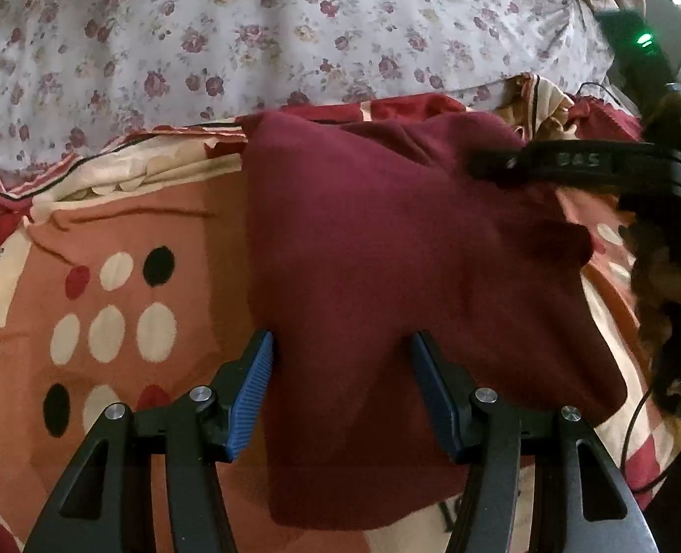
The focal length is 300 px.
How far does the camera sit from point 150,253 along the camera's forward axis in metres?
0.184

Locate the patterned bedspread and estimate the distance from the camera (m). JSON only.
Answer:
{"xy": [113, 297], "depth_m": 0.158}

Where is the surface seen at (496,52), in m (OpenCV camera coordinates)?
(0.227, -0.322, 0.308)

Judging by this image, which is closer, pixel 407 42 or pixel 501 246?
pixel 501 246

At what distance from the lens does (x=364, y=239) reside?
136 millimetres

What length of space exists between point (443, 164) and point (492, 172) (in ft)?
0.106

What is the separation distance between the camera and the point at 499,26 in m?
0.298

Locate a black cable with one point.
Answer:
[626,445]

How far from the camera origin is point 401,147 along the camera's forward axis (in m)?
0.184

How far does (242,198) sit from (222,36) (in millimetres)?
187

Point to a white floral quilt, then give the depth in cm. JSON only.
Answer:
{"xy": [271, 25], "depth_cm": 22.9}

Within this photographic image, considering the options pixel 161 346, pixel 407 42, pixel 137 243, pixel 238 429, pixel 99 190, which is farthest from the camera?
pixel 407 42

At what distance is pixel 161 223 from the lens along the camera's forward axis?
20.5 centimetres

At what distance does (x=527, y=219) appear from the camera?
0.491 feet

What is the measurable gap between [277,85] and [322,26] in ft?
0.282

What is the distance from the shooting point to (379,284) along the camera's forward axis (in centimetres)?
12.8

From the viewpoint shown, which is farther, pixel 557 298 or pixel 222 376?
pixel 557 298

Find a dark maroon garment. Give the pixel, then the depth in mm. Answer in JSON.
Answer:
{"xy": [385, 257], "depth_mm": 134}

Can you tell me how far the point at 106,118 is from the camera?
0.216 metres

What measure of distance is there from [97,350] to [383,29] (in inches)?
15.94

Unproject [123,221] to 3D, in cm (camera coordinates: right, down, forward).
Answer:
(-18.3, -4.4, 20.5)
